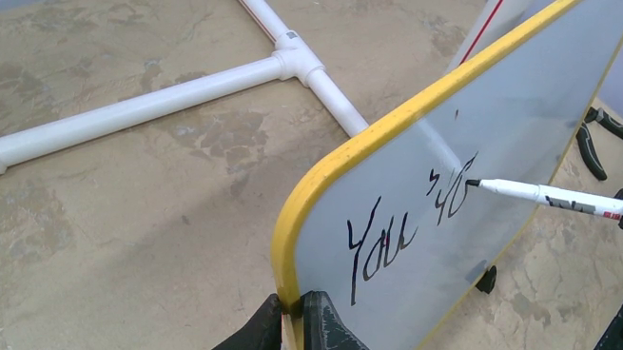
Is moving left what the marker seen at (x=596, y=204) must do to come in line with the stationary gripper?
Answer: Yes.
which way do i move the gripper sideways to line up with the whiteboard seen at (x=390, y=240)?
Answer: Right.
